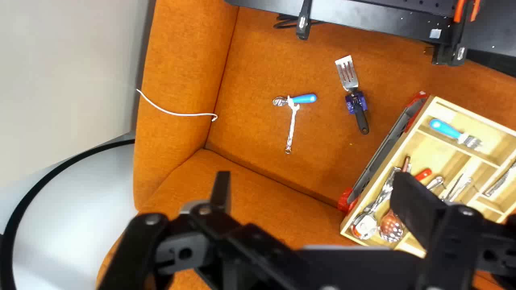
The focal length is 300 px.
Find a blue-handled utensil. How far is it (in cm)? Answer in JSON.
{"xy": [445, 128], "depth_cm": 70.9}
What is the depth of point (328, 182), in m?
1.005
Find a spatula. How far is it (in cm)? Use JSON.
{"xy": [351, 86], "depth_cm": 86.0}
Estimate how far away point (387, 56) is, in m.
0.827
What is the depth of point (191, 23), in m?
0.781
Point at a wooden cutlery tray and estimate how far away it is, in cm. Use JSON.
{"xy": [435, 150], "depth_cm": 76.2}
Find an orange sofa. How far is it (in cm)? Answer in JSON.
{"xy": [250, 68], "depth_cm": 92.5}
